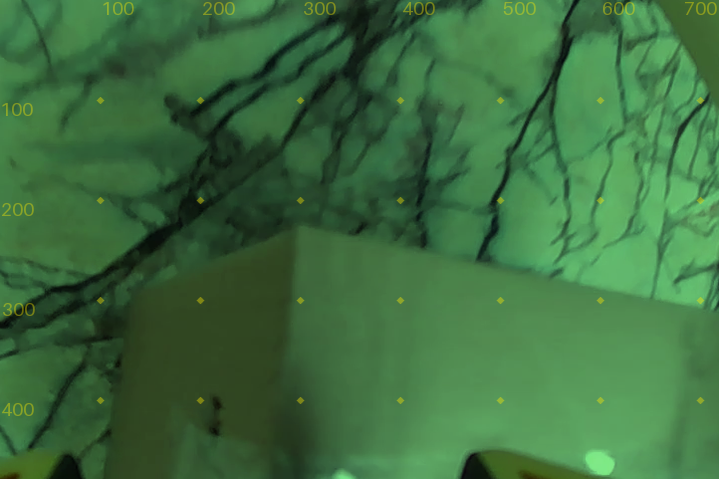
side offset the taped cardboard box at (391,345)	Right 1.1 inches.
